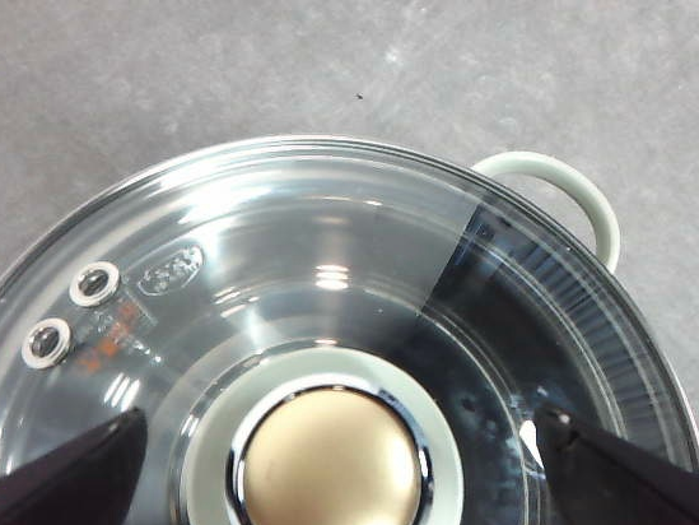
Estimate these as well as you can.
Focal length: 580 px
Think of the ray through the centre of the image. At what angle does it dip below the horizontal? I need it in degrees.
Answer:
~67 degrees
